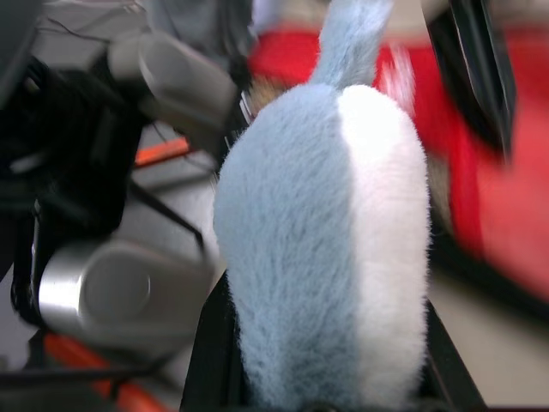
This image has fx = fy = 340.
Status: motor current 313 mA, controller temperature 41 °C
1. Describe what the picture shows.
A fuzzy light blue and white plush object is seen up close in front of the camera, with blurred robotic equipment on the left and red material in the background on the right.
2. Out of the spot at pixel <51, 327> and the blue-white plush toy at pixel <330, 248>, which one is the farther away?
the spot at pixel <51, 327>
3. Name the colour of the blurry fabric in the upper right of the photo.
Red
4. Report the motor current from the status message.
313 mA
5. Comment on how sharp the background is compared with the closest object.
The background is noticeably blurrier than the closest object.
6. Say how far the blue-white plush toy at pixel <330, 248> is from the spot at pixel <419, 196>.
approx. 0.019m
